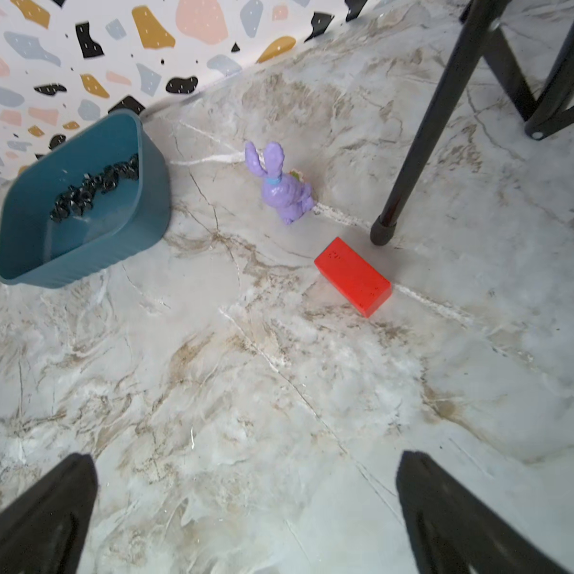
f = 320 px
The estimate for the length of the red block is 6 cm.
